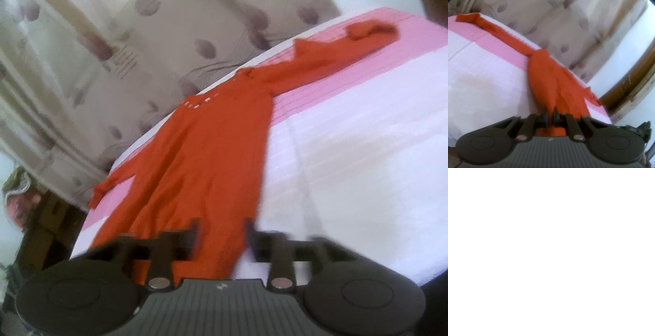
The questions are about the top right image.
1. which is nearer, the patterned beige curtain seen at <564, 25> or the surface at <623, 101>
the patterned beige curtain seen at <564, 25>
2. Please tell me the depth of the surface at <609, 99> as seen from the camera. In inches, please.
around 45.4 in
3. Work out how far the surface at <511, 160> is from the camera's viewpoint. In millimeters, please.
around 36 mm
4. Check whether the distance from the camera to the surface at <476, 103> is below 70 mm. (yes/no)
no
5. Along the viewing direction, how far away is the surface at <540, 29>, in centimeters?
around 52.0 cm
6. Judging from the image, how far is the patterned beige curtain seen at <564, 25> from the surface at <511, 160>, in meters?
around 0.649 m
